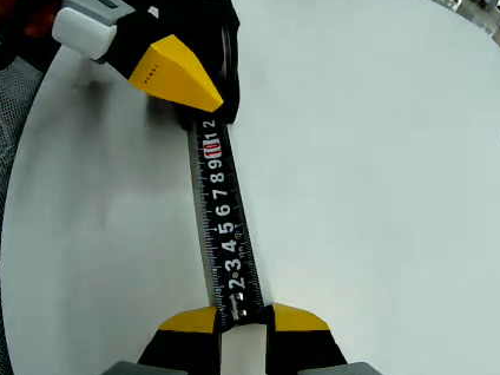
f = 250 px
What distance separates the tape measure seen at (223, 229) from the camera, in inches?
Its depth is about 4.9in.
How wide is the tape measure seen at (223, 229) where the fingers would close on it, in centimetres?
I'd say 2.3cm.
